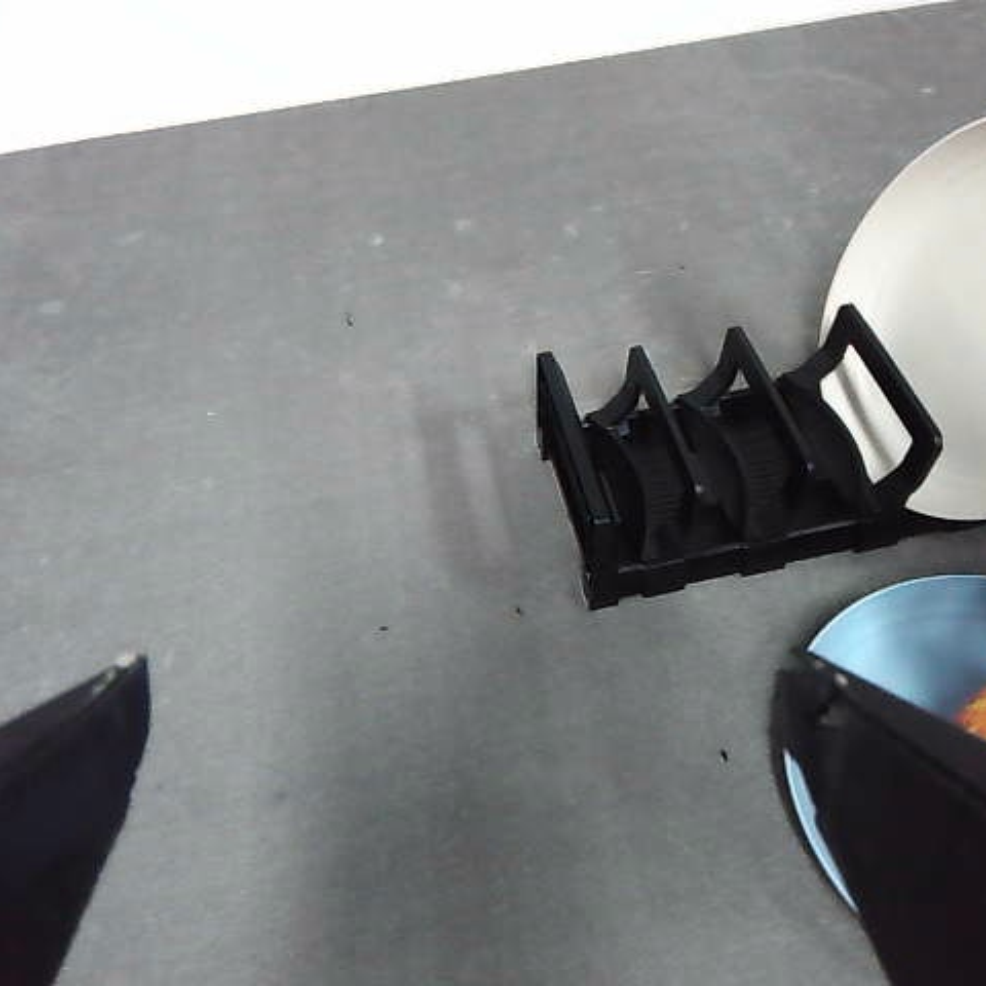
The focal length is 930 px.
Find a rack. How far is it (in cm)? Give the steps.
Position in the image: (722, 461)
Opposite edges: (720, 353), (768, 570)
Size in pixels = sqrt((768 - 720)^2 + (570 - 353)^2) = 222 px
Physical size: about 12.6 cm
Distance from the camera = focal length * physical size / size in pixels = 930 * 12.6 / 222 = 52.8 cm
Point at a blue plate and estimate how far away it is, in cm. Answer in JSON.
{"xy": [908, 637], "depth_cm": 46.5}
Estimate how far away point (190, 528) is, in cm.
54.9
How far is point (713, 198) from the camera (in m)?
0.698
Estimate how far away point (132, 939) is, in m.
0.417
